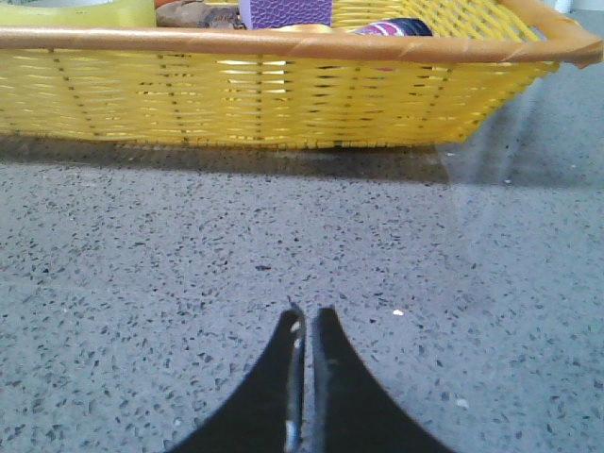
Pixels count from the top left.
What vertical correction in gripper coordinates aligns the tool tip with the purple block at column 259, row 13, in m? up 0.089 meters
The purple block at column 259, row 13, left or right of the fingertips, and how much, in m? left 0.029 meters
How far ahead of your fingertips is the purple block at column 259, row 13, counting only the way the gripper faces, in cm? 25.4 centimeters
